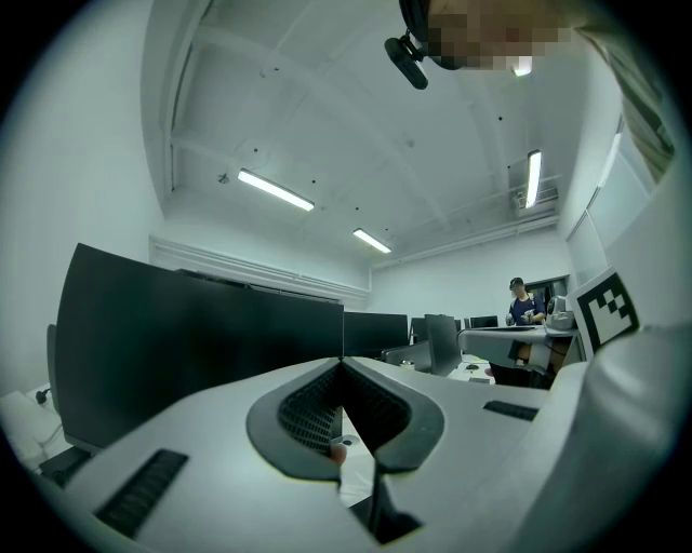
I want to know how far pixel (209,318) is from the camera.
8 inches
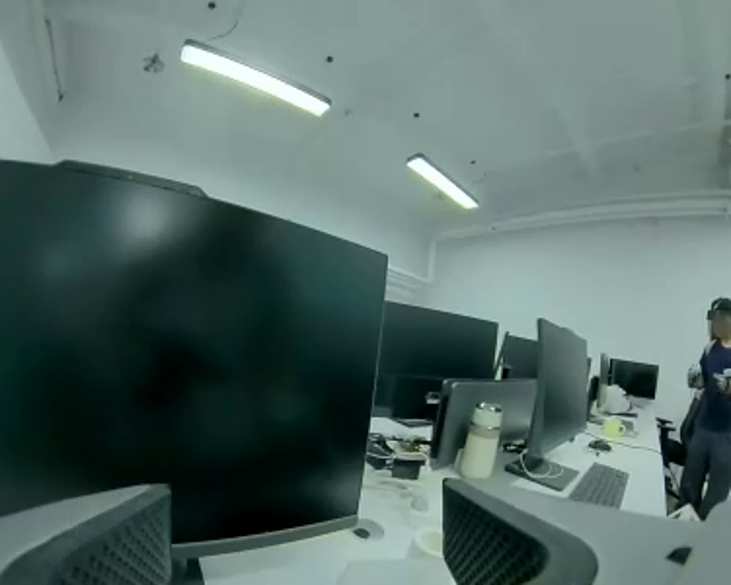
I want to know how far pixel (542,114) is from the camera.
104 inches
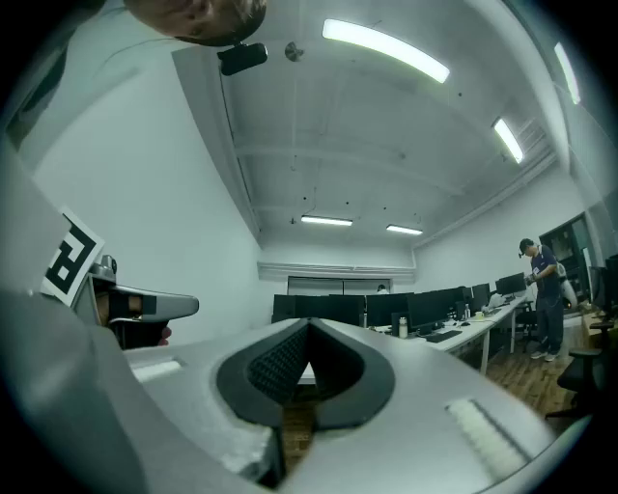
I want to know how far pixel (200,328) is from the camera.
48 inches
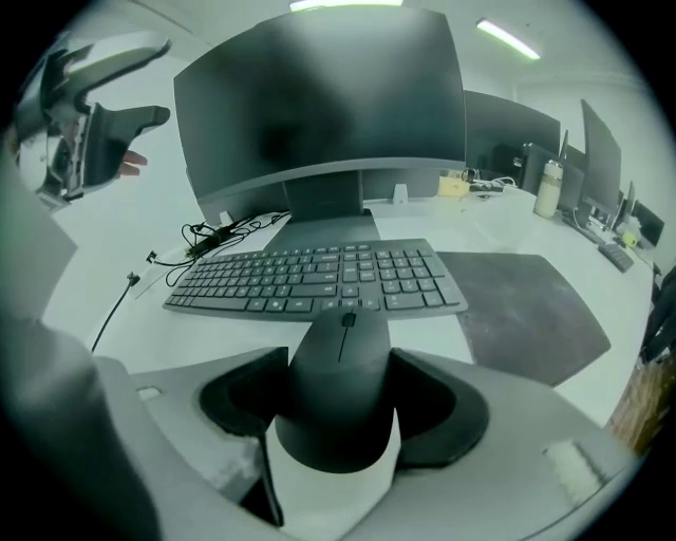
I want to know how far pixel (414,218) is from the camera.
13 inches
